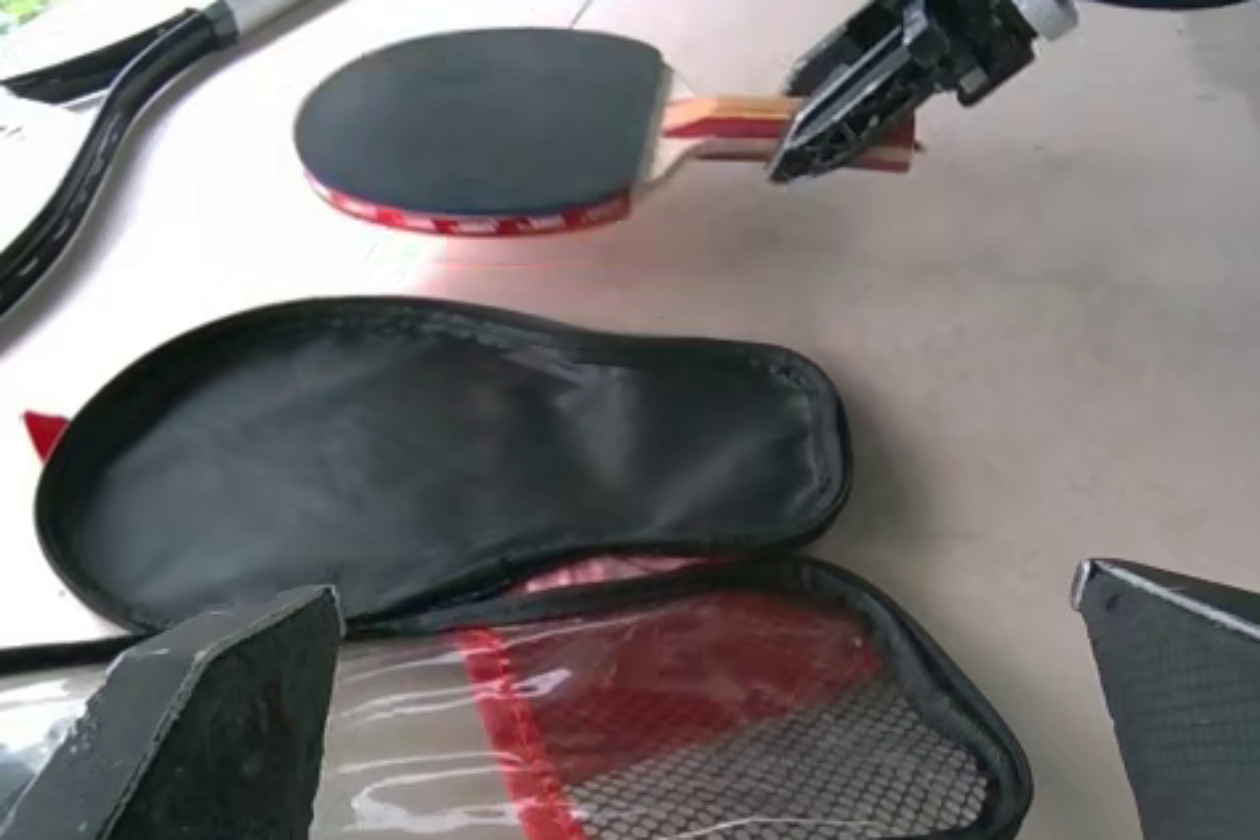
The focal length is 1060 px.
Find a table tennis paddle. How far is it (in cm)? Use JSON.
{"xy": [477, 134], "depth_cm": 40.4}
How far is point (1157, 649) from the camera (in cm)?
8.6
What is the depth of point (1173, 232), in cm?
41.2
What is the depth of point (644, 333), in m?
0.388
